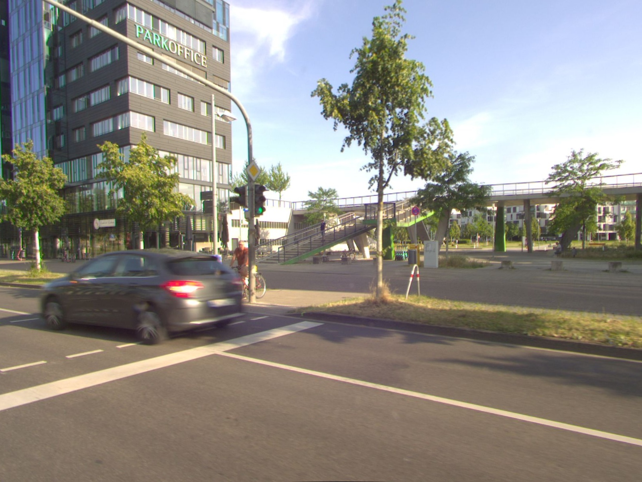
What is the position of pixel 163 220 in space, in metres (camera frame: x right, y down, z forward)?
(-5.64, -0.69, 14.40)

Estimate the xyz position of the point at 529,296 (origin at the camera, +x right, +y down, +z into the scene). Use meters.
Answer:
(6.61, 1.70, 12.17)

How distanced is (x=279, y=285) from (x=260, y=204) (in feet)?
20.9

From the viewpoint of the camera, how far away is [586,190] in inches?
1471

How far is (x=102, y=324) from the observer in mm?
6899

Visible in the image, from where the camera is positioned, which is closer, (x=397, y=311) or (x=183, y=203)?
(x=397, y=311)

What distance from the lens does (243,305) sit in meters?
6.56

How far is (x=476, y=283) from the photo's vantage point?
51.0ft

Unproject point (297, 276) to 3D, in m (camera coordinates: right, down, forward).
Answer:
(-1.14, 1.74, 19.75)

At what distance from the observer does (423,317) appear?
7635mm

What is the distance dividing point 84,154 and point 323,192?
26584 mm

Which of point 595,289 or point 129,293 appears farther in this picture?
point 595,289

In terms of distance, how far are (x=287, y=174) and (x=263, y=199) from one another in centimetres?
5573

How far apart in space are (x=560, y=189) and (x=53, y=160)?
38.0m

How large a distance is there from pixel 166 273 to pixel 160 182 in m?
8.27

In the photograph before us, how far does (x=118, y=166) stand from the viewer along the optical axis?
1502 cm

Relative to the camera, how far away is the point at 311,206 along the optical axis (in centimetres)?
4999

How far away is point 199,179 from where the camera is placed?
45.6 metres

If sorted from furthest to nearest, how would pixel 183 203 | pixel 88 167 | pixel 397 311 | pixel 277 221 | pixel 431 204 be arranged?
pixel 277 221 → pixel 88 167 → pixel 431 204 → pixel 183 203 → pixel 397 311

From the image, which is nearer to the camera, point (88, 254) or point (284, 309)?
point (284, 309)

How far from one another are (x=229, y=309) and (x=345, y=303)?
4.91 m

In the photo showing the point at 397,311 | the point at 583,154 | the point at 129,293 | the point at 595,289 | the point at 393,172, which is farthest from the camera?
the point at 583,154

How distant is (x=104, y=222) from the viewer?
1621 inches
